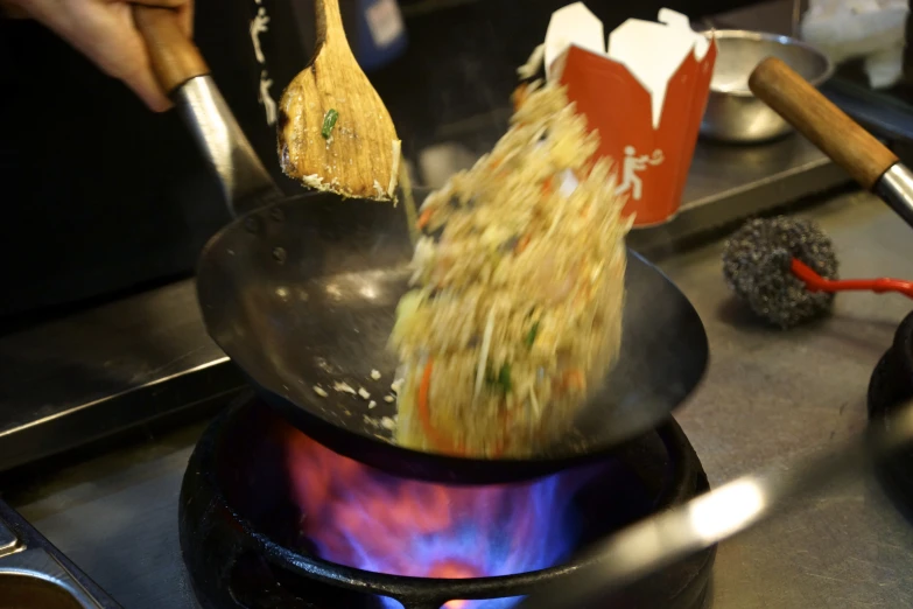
The distance from the camera to the gas burner at pixel 413,526 comes out to 807 mm.
The metal bowl at pixel 736,91 has a depth from the camera of 1195 mm.
The stir-fried rice is at a depth of 748 mm.
Comparing how far the surface at 717,398 and the surface at 159,49 are from the camera, the nearer is the surface at 159,49.
The scene depth at the surface at 524,408 is 751 mm.
From the viewpoint of this photo, the surface at 800,365 is 1019 mm away.
